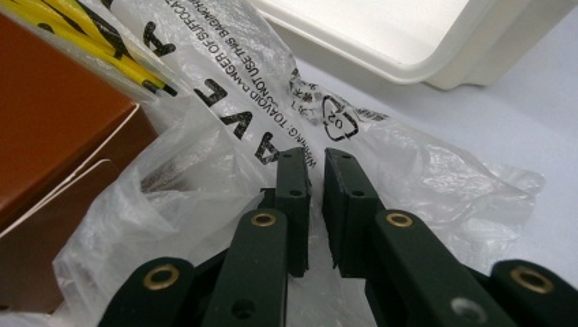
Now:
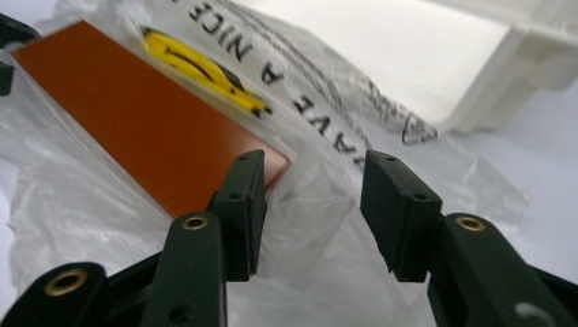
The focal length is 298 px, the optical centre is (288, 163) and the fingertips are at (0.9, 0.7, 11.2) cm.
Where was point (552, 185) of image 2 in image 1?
[563, 163]
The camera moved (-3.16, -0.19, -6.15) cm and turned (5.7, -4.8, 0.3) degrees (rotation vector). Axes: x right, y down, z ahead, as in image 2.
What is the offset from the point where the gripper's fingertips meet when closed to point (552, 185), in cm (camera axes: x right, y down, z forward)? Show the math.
In image 1: (563, 163)
Lens distortion: small
With the camera's turn undone = (563, 163) rotated by (-5.7, 4.8, -0.3) degrees = (615, 192)
Disparity in x = 615 - 552 = 63 px
Pixels from centre = 615 - 288 = 327 px
Depth = (focal length * move right - pixels from centre * move ahead) / disparity = (298 * (-3.16) - 327 * (-6.15)) / 63 = (-941.68 - (-2011.05)) / 63 = 1069.37 / 63 = 17.0 cm
Right of the camera ~ 15.3 cm
Down from the camera ~ 1.3 cm
From the fingertips = (right, down, depth) - fingertips = (15.3, 1.3, 17.0) - (0.9, 0.7, 11.2) = (14.4, 0.6, 5.8) cm
Between the fingers? no
